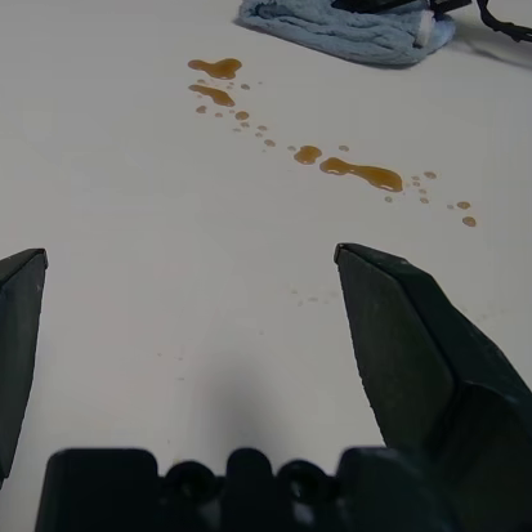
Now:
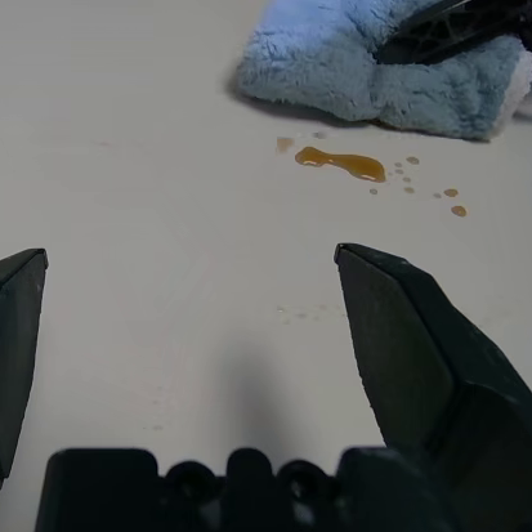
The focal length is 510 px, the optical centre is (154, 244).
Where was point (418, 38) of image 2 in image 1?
moved
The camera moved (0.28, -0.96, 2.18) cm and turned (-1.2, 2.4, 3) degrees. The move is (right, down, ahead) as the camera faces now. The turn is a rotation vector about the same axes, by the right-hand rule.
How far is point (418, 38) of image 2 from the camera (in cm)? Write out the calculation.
Same point in image 1: it moved, so can't triangulate
Depth ≈ 29.5 cm
